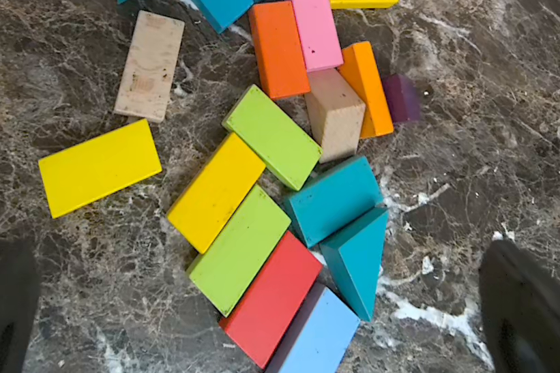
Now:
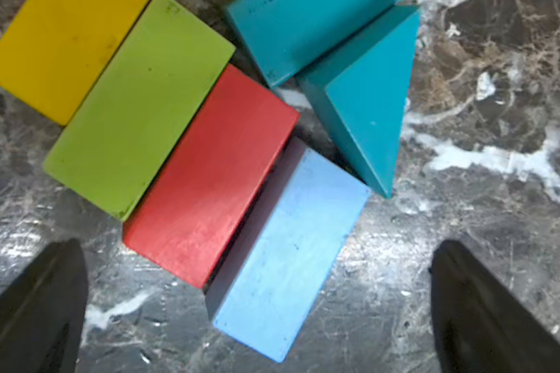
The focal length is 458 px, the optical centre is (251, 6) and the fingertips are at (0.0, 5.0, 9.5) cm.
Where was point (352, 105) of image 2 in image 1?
[352, 261]
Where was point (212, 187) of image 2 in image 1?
[274, 303]
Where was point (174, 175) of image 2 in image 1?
[255, 292]
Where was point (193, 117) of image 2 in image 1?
[267, 258]
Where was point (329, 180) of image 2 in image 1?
[336, 309]
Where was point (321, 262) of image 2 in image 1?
[331, 365]
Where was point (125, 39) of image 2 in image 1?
[237, 208]
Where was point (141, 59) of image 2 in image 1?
[244, 221]
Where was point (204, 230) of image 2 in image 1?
[267, 330]
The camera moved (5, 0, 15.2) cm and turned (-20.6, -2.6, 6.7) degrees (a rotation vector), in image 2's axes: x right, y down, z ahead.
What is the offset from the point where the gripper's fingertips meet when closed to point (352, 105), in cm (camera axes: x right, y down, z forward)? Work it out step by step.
In image 1: (352, 261)
Lens distortion: small, but non-square pixels can throw off triangulation
Estimated depth: about 14.0 cm
Right of the camera: about 3.1 cm
Down from the camera: about 2.8 cm
From the fingertips = (right, down, depth) - fingertips = (3.1, 2.8, 14.0) - (0.0, 5.0, 9.5) = (3.1, -2.2, 4.5) cm
Between the fingers? no
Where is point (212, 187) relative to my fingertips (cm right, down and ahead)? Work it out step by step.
In image 1: (274, 303)
Lens distortion: small
Corrected for the turn = (274, 303) rotated by (20.6, 2.6, -6.7) degrees = (311, 102)
Parallax in x = 311 - 212 = 99 px
Pixels from centre = 311 - 251 = 60 px
Depth = (focal length * move right - pixels from centre * move ahead) / parallax = (458 * 5 - 60 * 15.2) / 99 = (2290 - 912) / 99 = 1378 / 99 = 13.9 cm
Right of the camera: about -1.2 cm
Down from the camera: about 5.1 cm
From the fingertips = (right, down, depth) - fingertips = (-1.2, 5.1, 13.9) - (0.0, 5.0, 9.5) = (-1.2, 0.1, 4.4) cm
Between the fingers? no
